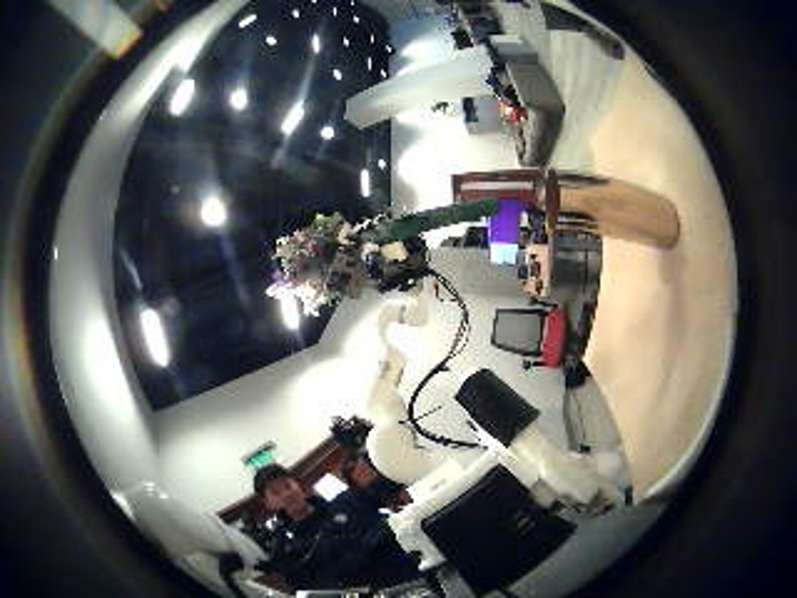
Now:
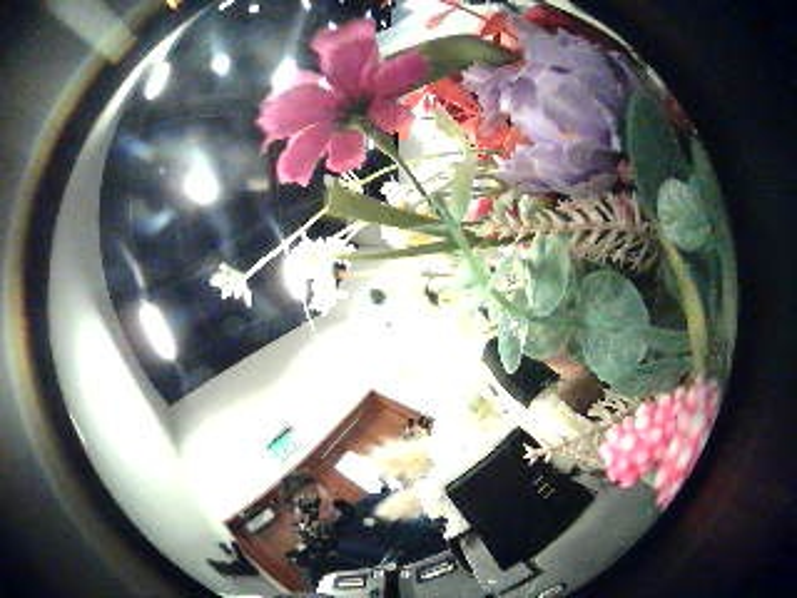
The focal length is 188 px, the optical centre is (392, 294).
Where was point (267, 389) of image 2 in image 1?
[254, 409]
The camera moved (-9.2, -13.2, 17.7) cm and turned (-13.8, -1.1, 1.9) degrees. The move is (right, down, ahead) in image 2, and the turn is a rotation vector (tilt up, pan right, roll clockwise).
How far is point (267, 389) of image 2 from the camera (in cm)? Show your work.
In image 1: (254, 409)
Lens distortion: too large to triangulate
Estimated depth ≈ 160.7 cm
